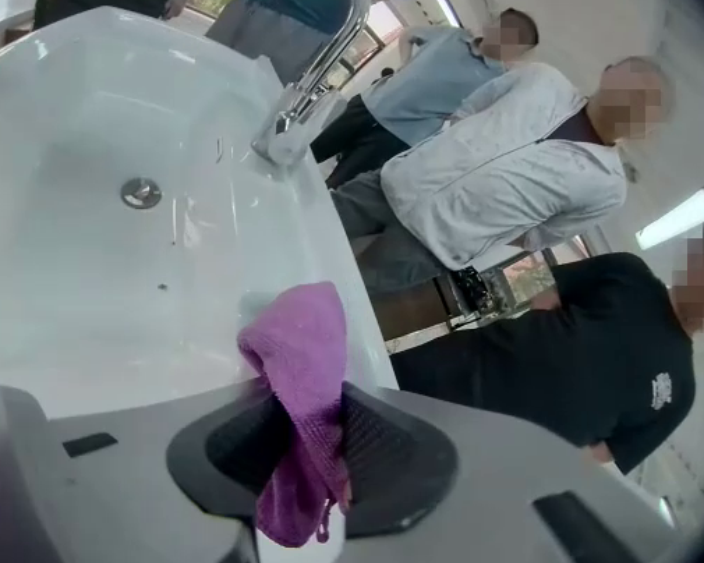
how far is the spot at <148, 220> from the spot at <303, 278> in real life
(Unit: cm)
25.5

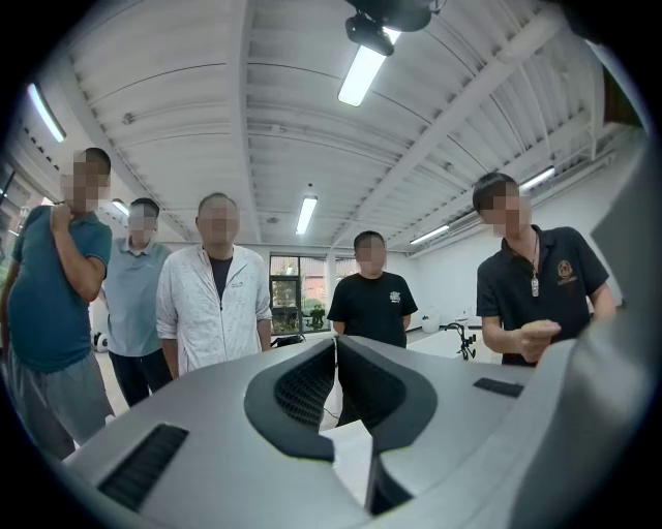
how far is the spot at <273, 139> from the glazed doorway at <296, 294> in real life
(Unit: cm)
334.5

